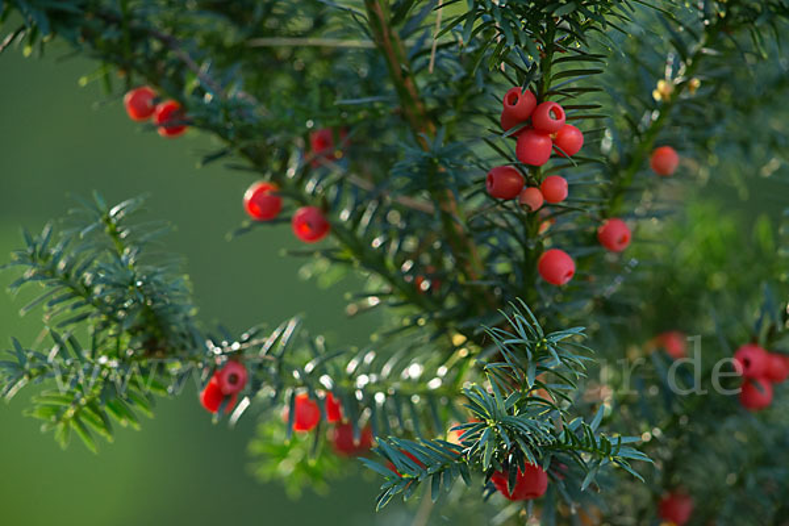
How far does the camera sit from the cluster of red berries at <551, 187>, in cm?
29.6
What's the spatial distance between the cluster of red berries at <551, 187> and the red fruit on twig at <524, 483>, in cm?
7.4
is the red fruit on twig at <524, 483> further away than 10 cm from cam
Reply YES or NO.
YES.
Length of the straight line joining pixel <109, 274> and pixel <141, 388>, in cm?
3.6
